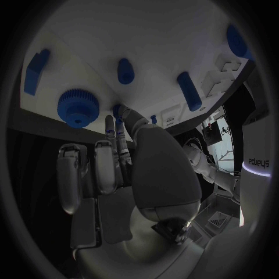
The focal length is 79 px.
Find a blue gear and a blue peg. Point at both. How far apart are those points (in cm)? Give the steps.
Blue gear: pixel (77, 107), depth ≈ 7.4 cm
Blue peg: pixel (125, 69), depth ≈ 4.6 cm
Offset in the image plane ≈ 6.3 cm
Depth offset = 7.4 − 4.6 = 2.8 cm
Straight-line distance = √(offset in the image plane² + depth offset²) = √(6.3² + 2.8²) = 6.9 cm
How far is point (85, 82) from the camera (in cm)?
6.6
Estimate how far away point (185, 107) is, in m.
0.167
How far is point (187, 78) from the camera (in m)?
0.067
